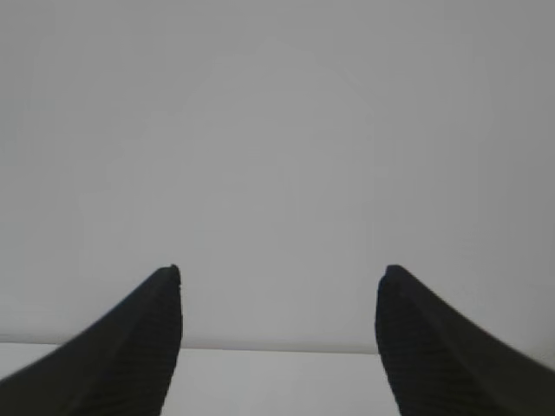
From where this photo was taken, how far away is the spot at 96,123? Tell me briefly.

469 mm from the camera.

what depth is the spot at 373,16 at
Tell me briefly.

407 mm or so.

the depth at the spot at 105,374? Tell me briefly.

Maybe 71 mm.

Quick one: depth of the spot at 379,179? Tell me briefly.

The spot at 379,179 sits about 471 mm away.

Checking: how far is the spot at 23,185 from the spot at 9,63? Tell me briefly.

I get 142 mm.

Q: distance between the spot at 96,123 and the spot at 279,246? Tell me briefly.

That's roughly 250 mm.

